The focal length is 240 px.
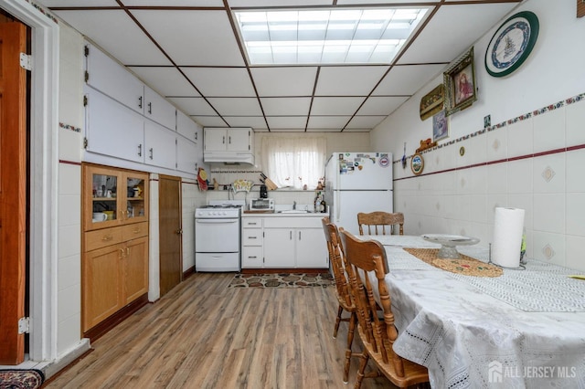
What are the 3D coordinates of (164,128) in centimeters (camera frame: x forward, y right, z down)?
(291, -158, -82)

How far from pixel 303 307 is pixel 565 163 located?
7.49 feet

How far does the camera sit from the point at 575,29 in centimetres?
124

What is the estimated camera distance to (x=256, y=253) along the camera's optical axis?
12.0 ft

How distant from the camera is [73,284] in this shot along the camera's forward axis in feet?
5.61

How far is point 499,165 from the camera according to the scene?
1672mm

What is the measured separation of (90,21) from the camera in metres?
1.65

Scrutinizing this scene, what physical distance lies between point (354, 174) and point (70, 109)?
9.74ft

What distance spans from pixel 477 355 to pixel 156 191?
3.02 m

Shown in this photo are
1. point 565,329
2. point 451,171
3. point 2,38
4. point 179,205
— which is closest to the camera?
point 565,329

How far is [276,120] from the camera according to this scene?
373 centimetres

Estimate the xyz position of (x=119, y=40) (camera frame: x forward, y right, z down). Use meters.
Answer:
(1.85, -1.36, -1.21)

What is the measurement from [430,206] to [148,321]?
9.99 feet

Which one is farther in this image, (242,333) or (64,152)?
(242,333)

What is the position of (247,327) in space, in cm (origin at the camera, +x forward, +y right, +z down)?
(214, -41, 121)

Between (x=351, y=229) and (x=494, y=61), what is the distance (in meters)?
2.28

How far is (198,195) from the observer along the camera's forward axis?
402cm

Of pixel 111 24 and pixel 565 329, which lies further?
pixel 111 24

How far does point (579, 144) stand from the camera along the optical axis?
1.21 m

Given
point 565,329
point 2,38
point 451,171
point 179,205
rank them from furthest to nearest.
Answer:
point 179,205, point 451,171, point 2,38, point 565,329

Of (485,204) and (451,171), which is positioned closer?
(485,204)

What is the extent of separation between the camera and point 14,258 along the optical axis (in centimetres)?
152

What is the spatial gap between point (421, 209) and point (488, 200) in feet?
2.95
